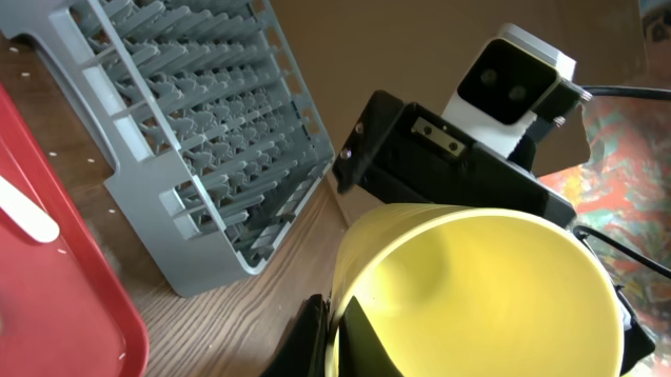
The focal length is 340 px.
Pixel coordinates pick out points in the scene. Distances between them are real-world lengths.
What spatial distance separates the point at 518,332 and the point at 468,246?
3.4 centimetres

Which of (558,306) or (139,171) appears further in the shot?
(139,171)

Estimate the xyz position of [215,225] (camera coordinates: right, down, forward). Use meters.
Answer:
(-0.128, 0.040, 0.365)

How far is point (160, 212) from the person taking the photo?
36.2 cm

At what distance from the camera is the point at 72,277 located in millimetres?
304

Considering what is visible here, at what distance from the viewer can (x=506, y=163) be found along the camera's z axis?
19.6 cm

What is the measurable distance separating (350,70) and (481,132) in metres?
0.74

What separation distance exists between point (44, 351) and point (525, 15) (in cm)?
95.7

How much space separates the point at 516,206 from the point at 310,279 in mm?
566

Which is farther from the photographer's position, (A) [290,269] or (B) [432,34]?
(B) [432,34]

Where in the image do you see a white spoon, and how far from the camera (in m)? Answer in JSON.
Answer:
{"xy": [24, 214], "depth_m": 0.279}

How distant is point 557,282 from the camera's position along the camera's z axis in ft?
0.34

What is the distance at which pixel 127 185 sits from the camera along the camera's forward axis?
0.36 metres

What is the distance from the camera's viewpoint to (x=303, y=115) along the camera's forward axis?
0.80 meters

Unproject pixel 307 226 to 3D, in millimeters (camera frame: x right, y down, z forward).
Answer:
(-64, 86, 771)

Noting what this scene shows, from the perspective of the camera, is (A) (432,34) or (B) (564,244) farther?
(A) (432,34)

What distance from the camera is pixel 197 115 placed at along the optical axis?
507 millimetres

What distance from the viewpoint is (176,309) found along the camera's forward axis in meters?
0.40
